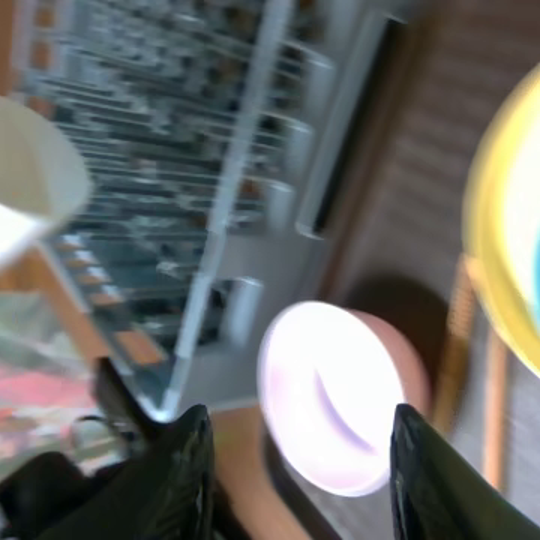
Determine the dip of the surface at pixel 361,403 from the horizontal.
5 degrees
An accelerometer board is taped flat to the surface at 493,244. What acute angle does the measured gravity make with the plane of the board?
35 degrees
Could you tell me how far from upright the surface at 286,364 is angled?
23 degrees
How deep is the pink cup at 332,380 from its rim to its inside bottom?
1.6in
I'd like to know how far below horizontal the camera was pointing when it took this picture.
41 degrees
